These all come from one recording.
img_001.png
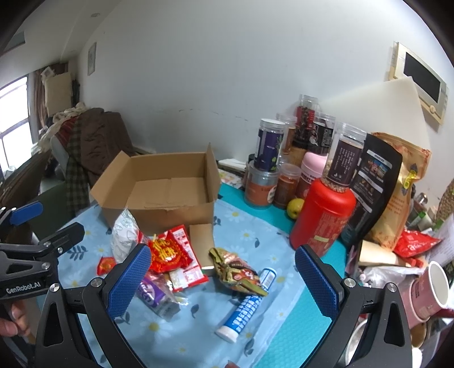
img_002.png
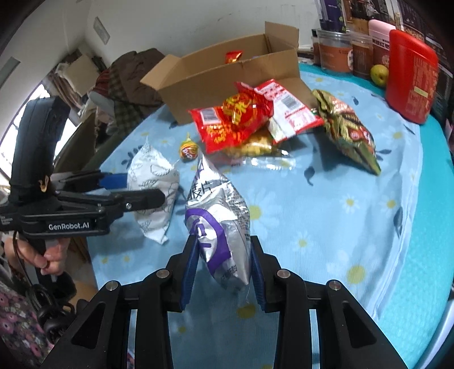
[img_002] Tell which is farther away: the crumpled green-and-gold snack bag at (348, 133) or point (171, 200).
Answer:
Point (171, 200)
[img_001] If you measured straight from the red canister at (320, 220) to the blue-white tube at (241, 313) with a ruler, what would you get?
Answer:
20.5 cm
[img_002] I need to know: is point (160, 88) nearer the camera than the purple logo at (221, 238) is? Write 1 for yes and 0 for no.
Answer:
0
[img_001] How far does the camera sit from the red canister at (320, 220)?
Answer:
27.6 cm
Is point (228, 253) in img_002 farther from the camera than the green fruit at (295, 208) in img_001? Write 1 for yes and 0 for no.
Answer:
0
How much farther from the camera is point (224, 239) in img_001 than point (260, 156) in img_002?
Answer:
16.7 cm
